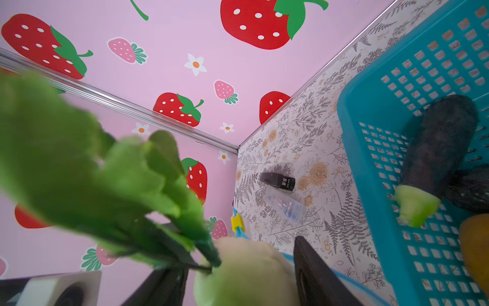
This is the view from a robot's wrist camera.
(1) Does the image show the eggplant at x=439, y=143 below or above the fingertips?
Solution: Above.
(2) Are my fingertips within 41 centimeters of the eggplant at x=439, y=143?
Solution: Yes.
